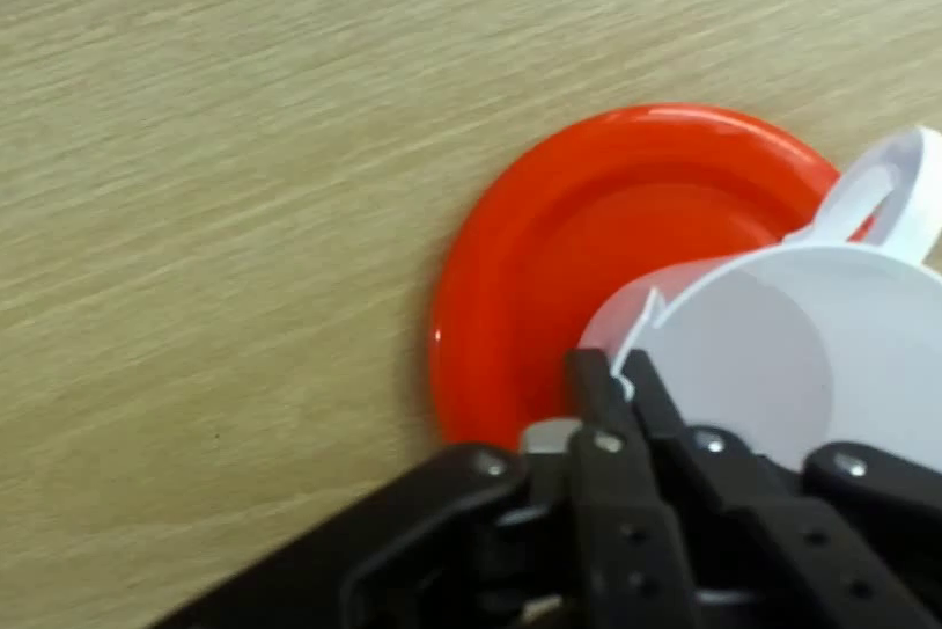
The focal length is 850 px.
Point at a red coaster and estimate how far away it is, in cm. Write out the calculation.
Pixel: (520, 267)
Opposite edges: (427, 375), (753, 118)
Apparent size = sqrt((753 - 427)^2 + (375 - 118)^2) = 415 px
Actual size: about 11.5 cm
Distance from the camera = focal length * actual size / apparent size = 850 * 11.5 / 415 = 23.6 cm
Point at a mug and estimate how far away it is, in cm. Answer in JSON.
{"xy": [912, 372], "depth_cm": 17.7}
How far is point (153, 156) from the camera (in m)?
0.23
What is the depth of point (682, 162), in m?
0.23
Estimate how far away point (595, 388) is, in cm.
14.9
